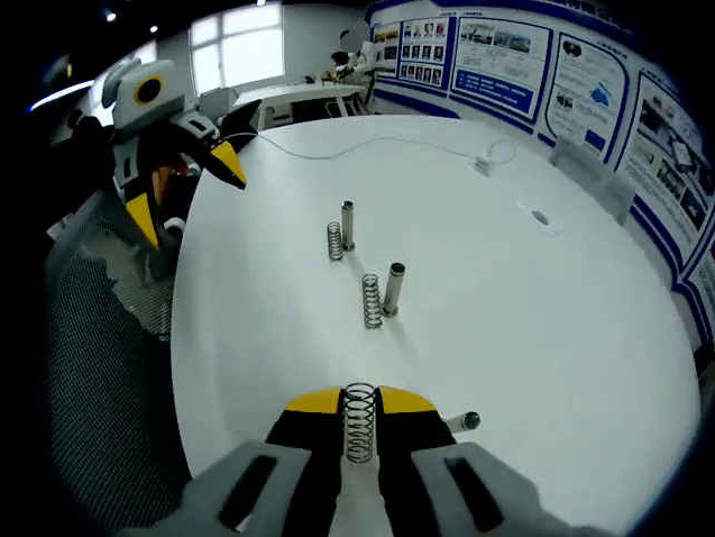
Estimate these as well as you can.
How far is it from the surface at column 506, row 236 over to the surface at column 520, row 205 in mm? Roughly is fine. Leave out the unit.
140
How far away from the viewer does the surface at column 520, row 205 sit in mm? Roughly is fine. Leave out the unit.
369
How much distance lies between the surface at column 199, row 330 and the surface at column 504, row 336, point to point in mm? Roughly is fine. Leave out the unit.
308
